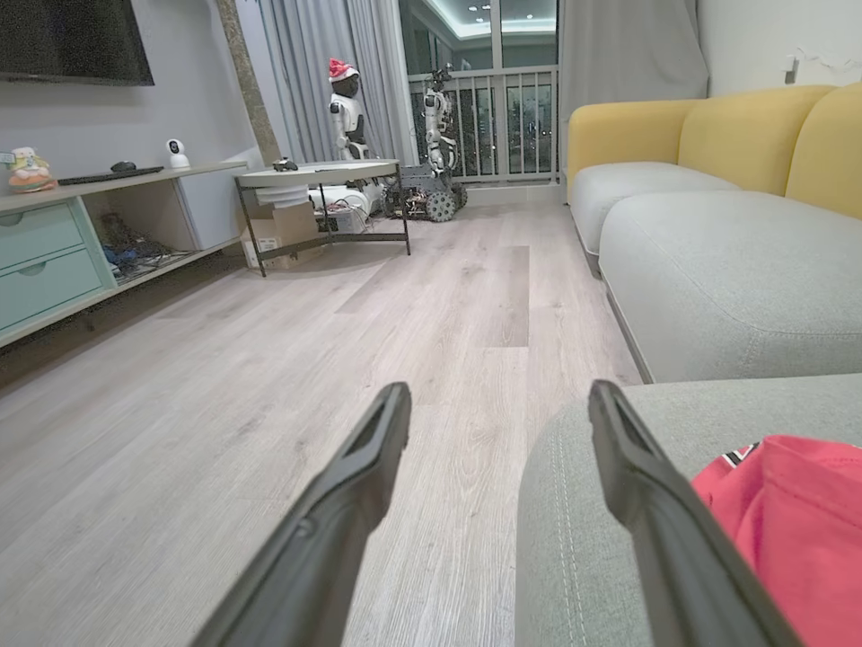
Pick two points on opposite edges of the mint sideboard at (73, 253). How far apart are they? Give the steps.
Real size ~ 36.7 cm
Endpoints: (45, 191), (96, 303)
Size in pixels = sqrt((96 - 45)**2 + (303 - 191)**2) = 123 px
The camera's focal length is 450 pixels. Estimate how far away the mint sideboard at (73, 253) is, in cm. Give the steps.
Distance = focal length * real size / size in pixels = 450 * 36.7 / 123 = 134.3 cm
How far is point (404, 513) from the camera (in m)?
0.761
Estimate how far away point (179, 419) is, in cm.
107.7
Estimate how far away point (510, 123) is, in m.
3.689
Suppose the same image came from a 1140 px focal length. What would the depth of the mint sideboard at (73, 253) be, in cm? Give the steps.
Distance = focal length * real size / size in pixels = 1140 * 36.7 / 123 = 340.1 cm
